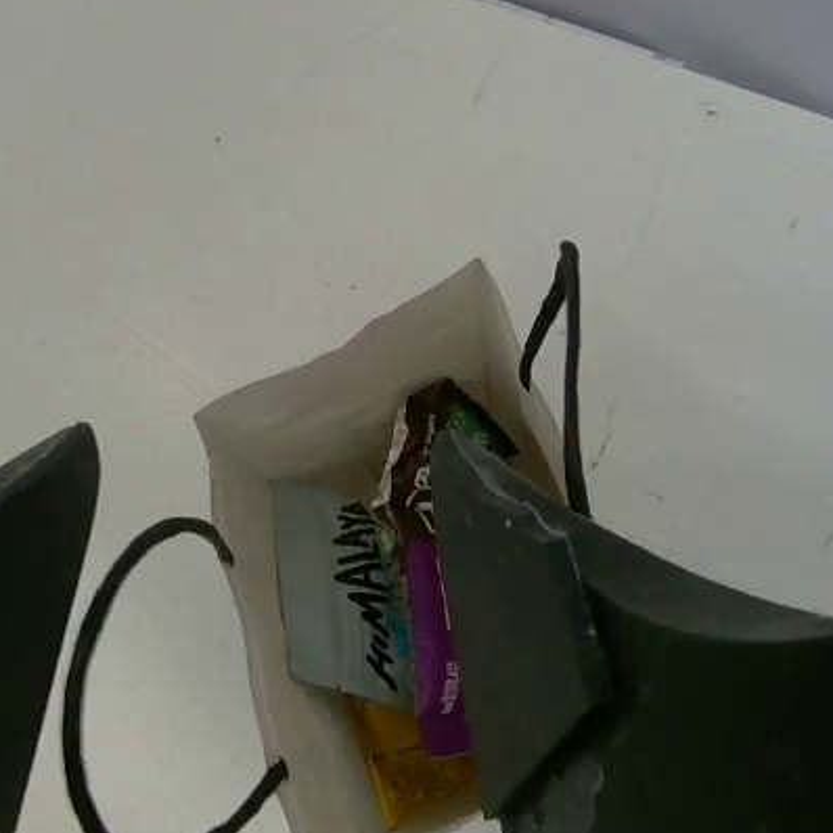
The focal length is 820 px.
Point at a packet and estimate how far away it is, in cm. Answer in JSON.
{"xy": [346, 622], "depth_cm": 26.5}
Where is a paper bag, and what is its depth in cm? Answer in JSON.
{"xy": [312, 423], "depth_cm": 27.1}
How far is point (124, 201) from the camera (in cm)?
56.4
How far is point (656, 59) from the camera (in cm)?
48.8
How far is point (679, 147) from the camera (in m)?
0.464
